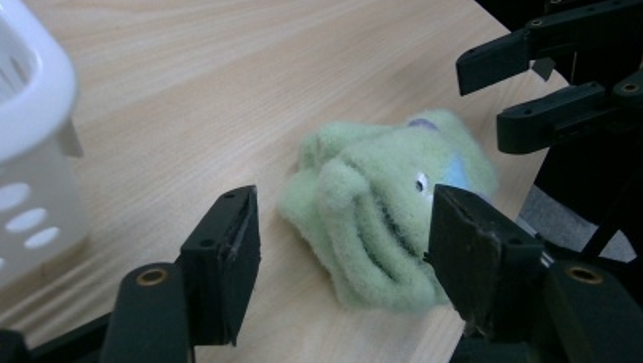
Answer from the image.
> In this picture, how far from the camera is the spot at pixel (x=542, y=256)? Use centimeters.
about 6.6 cm
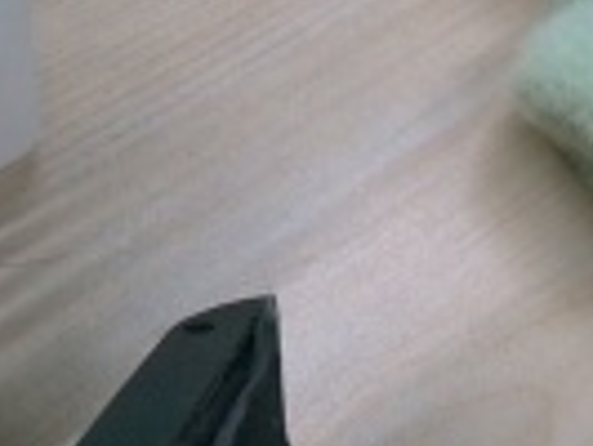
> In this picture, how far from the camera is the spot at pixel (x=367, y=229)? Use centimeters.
about 16.5 cm
